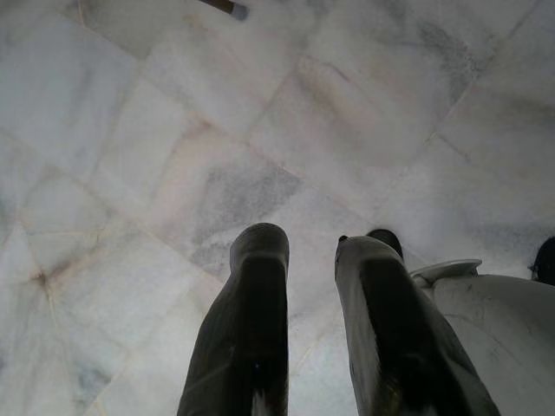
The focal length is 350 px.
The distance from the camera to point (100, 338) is 0.72 m.
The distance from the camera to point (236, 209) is 0.67 m.
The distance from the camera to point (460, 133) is 0.59 m.
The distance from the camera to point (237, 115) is 0.67 m.
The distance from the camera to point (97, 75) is 0.74 m.
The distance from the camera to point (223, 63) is 0.67 m.
